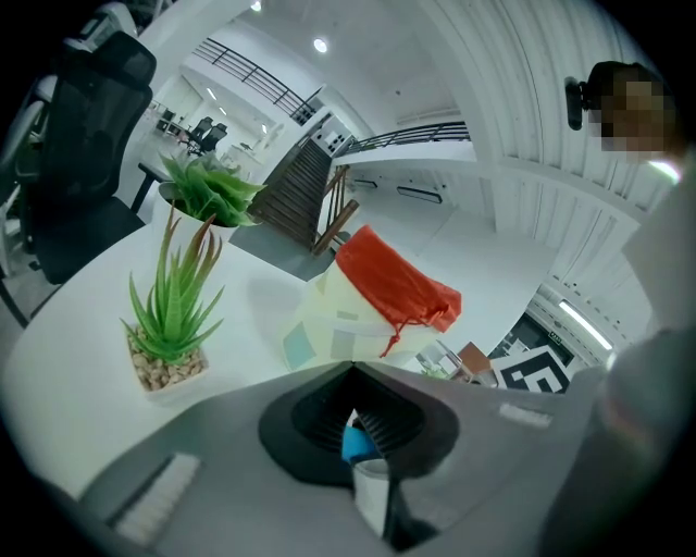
[request] Give a pixel on any container, and its distance along the optical axis in centimeters. Don't guess: give N/A if it isn't shown.
[reply] (364, 309), 15 centimetres
[request] Please give distance of the point at (439, 272) from the point at (438, 319). (Unit: centimeters)
[reply] 266
[request] what is distance of the point at (473, 280) to the camera
(Unit: centimeters)
[reply] 209
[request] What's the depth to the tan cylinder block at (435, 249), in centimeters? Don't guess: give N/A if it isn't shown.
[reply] N/A
